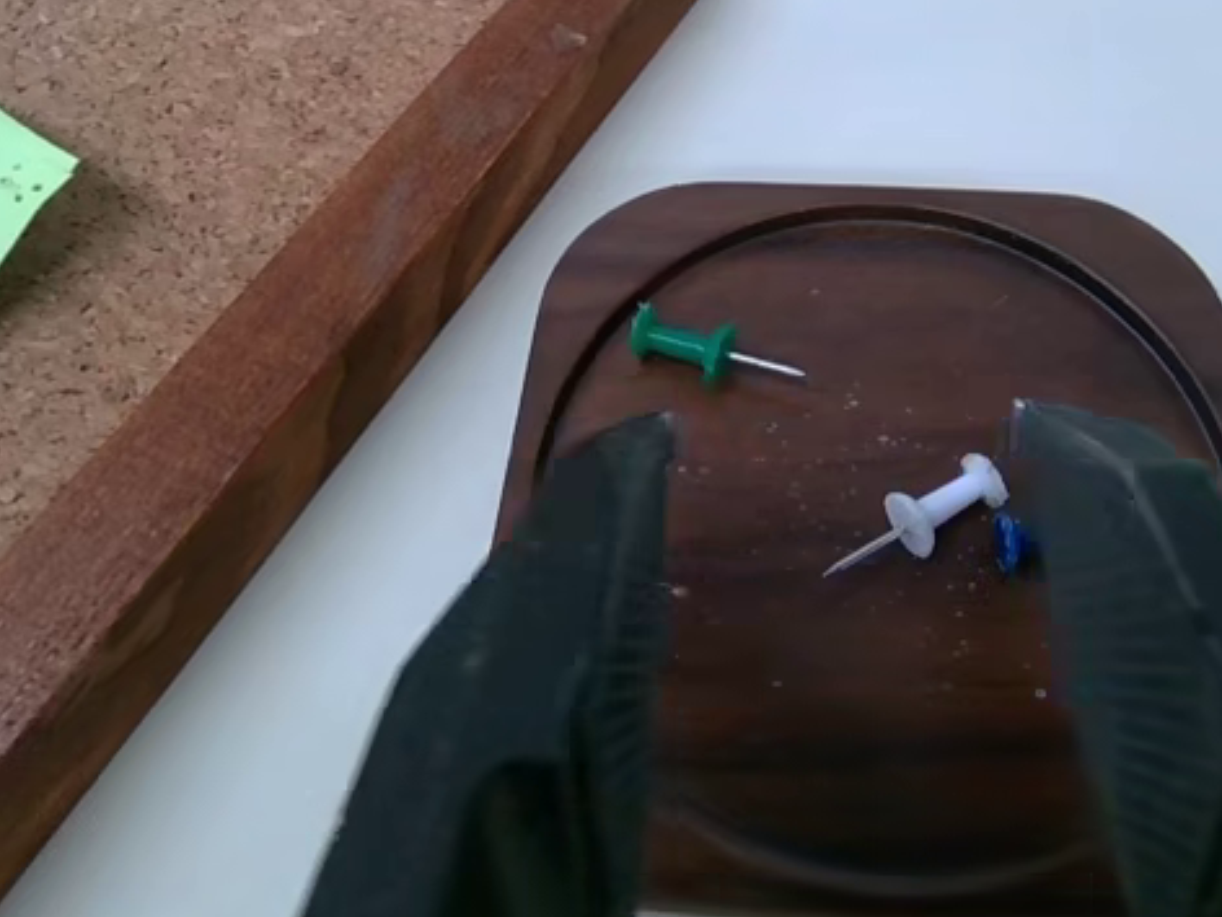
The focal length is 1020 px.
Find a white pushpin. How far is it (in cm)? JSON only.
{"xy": [912, 516], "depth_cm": 11.6}
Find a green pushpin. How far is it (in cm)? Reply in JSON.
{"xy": [713, 353], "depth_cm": 12.7}
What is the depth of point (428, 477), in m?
0.129
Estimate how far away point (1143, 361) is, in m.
0.127
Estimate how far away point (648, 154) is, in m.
0.157
